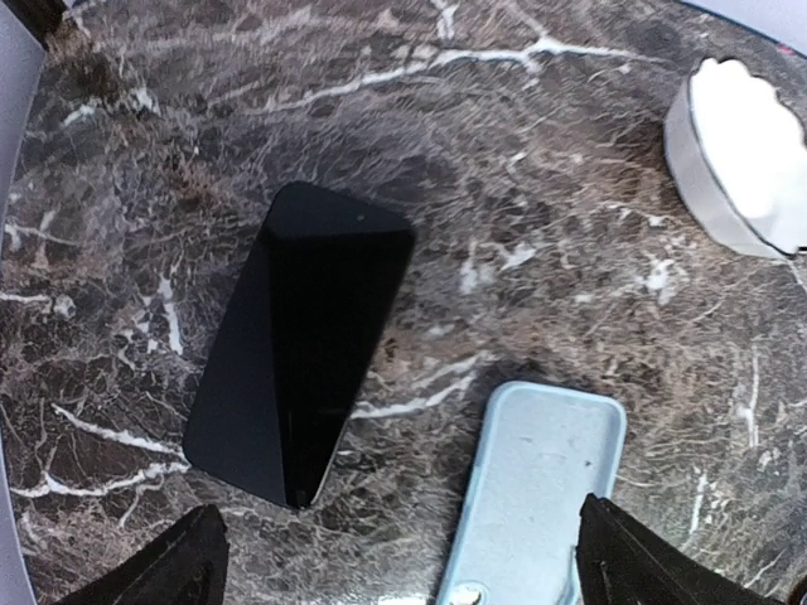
Q: does the gripper need to shift right to line up with the bare black phone
Yes or no?
A: No.
Q: Would moving the gripper 20 centimeters in its pointing direction leave it still before the bare black phone? Yes or no?
A: No.
